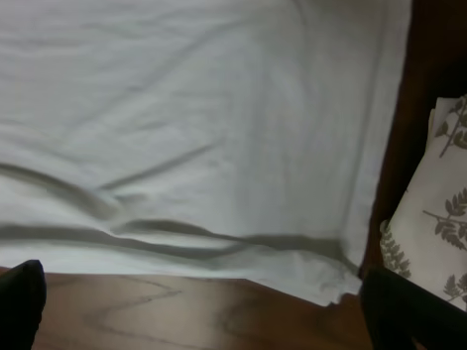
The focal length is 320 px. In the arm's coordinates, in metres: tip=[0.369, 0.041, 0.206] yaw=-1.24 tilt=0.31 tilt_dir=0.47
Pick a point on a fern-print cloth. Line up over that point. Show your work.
Fern-print cloth: at (453, 231)
Where the gripper would land: (213, 178)
Gap right in the image ≈ 0.190 m
Gap up in the image ≈ -0.032 m
Image right, in the arm's axes = (cos(yaw), sin(yaw)) = (cos(-1.24), sin(-1.24)) = (0.325, -0.946)
Image up, in the arm's axes = (-sin(yaw), cos(yaw)) = (0.946, 0.325)
Move = gap right × image right + gap up × image up = 0.190 × (0.325, -0.946) + (-0.032) × (0.946, 0.325) = (0.031, -0.190) m
Goal = tip + move = (0.369, 0.041) + (0.031, -0.190) = (0.400, -0.149) m
Length of the move = √(0.031² + (-0.190)²) = 0.193 m
Lined up before moving (within 0.02 m)? 0.193 ≥ 0.02, so no
